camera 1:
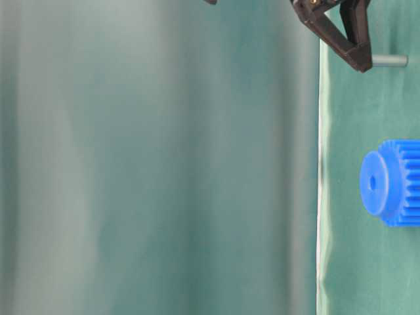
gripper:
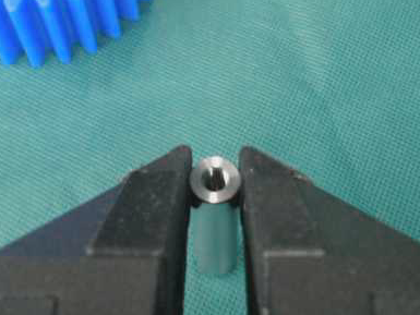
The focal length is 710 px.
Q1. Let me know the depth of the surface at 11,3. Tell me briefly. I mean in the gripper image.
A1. I'd say 21 centimeters.

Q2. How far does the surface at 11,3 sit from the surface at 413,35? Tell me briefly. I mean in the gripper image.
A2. It comes to 13 centimeters.

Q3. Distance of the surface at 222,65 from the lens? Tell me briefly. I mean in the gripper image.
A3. It's about 23 centimeters away.

